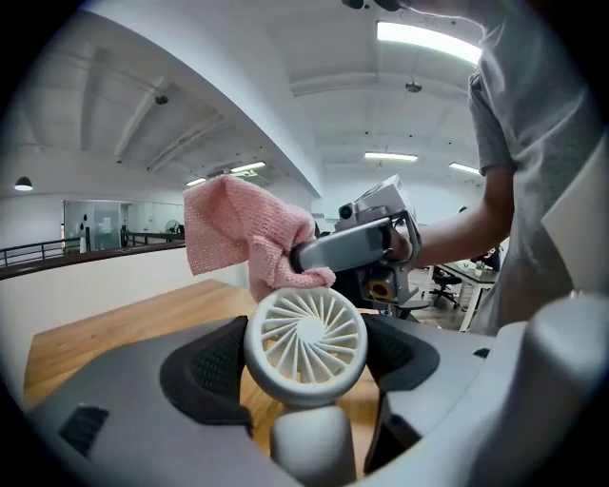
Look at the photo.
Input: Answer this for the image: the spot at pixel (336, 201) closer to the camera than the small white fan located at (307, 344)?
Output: No.
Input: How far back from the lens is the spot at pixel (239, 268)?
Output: 116.6cm.
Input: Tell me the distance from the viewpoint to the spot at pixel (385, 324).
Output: 7.7cm.
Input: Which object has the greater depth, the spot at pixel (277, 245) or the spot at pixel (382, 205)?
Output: The spot at pixel (382, 205).
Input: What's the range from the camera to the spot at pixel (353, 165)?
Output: 408.1cm.
